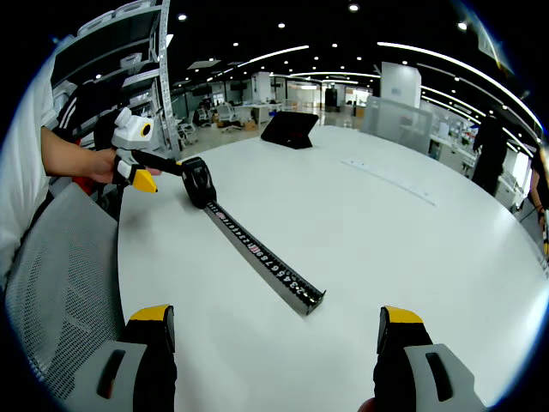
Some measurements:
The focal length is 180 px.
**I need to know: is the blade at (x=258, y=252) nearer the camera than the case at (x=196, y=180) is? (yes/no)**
Yes.

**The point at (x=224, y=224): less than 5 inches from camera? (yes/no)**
No.

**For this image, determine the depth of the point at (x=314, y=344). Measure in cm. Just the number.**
13.7

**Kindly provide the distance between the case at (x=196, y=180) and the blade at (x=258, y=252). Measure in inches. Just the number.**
6.9

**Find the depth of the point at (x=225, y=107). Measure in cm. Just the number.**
441.4

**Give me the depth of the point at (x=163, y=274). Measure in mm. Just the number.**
199

